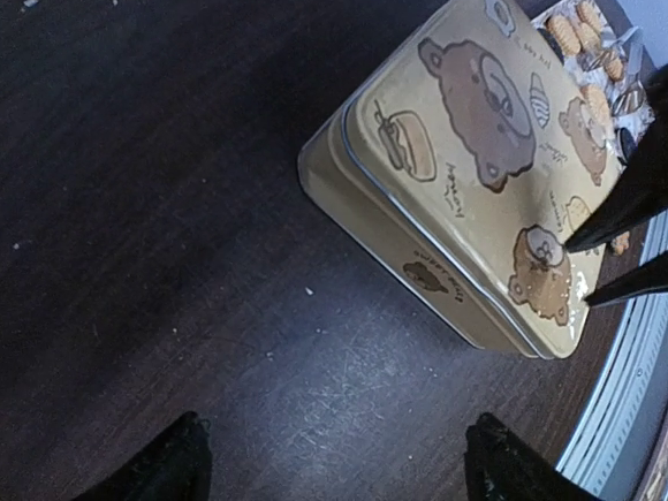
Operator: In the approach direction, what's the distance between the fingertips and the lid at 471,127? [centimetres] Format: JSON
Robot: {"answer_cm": 11.8}
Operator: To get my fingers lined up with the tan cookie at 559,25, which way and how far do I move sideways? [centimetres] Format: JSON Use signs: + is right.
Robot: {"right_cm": 23.4}
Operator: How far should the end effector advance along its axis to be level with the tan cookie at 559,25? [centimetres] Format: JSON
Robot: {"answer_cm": 32.6}
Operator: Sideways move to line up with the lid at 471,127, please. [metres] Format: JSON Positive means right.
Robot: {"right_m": 0.064}
